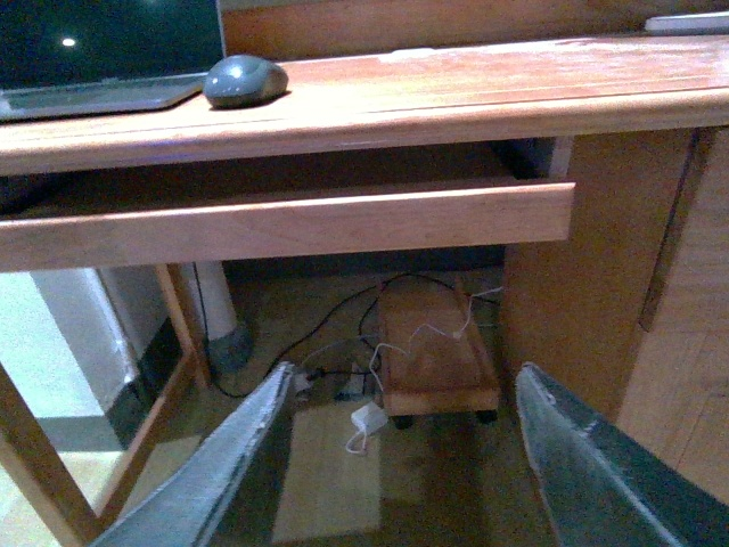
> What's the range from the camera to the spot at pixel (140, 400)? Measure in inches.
41.1 in
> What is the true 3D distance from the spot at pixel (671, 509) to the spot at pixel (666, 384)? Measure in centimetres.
51.9 cm
